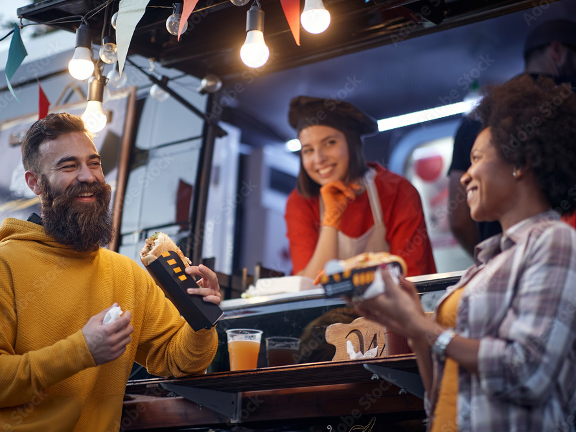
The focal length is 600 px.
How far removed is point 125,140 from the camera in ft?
16.4

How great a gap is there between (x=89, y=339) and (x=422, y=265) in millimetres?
2665

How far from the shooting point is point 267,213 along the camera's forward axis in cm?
662

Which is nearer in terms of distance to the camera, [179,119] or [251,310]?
[251,310]

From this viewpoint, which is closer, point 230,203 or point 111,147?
point 111,147

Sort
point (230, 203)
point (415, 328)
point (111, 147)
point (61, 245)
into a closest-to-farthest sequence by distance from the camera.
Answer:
point (415, 328) → point (61, 245) → point (111, 147) → point (230, 203)

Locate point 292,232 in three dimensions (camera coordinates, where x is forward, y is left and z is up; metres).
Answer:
(4.88, -0.04, -0.14)

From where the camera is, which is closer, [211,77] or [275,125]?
[211,77]

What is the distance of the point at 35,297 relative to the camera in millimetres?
2284

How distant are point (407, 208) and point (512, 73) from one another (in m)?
2.08

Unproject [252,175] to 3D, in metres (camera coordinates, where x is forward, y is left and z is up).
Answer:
(6.51, 0.39, 0.44)

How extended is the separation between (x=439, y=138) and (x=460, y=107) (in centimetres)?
67

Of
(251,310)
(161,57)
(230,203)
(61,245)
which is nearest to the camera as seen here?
(61,245)

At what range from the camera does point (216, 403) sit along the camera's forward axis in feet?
9.20

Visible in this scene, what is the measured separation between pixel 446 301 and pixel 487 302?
216 millimetres

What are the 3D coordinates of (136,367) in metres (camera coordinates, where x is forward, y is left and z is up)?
(3.71, 0.94, -0.94)

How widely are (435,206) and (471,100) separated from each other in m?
1.48

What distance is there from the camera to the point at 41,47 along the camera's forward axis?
5993mm

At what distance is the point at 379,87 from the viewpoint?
6.12 m

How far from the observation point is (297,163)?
23.7ft

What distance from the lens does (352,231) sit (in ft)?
15.1

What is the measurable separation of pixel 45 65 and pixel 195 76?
208cm

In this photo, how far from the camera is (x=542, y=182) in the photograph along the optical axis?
1.61 m
